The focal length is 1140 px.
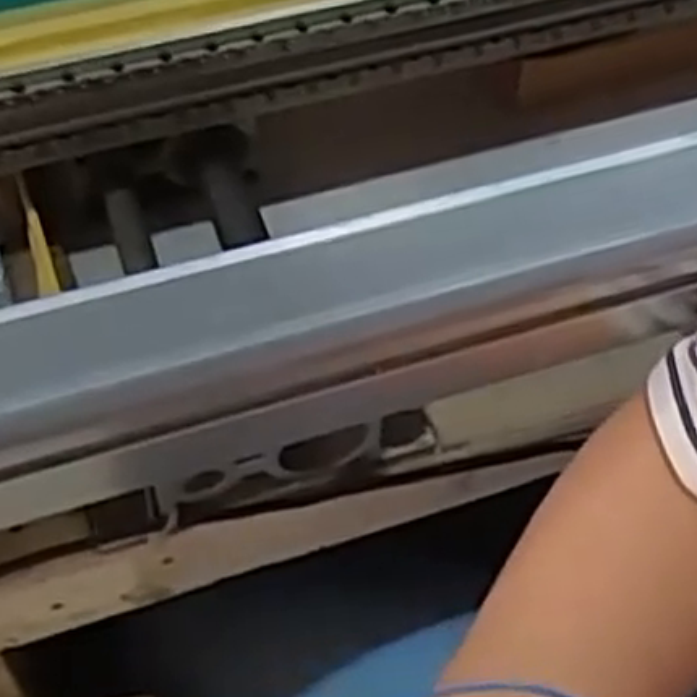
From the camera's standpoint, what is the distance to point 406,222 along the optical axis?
14.76 inches

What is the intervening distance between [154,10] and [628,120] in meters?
0.251

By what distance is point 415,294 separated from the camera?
36.2 cm

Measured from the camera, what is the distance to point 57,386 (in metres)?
0.339

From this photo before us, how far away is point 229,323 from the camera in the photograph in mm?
351

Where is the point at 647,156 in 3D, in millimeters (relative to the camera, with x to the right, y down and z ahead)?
(104, -68, 395)

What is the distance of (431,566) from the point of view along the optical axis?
0.556 meters

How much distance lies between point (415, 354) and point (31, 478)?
0.413 feet

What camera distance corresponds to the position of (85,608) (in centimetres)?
45.7

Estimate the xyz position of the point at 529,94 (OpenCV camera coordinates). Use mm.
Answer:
(89, -125, 550)

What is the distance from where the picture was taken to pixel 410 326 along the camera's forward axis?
1.185ft

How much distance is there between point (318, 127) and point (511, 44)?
9.6 centimetres

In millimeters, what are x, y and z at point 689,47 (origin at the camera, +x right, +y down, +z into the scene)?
(173, -153, 568)

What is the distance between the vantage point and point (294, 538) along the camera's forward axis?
0.469 m

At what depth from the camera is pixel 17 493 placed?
0.356 m
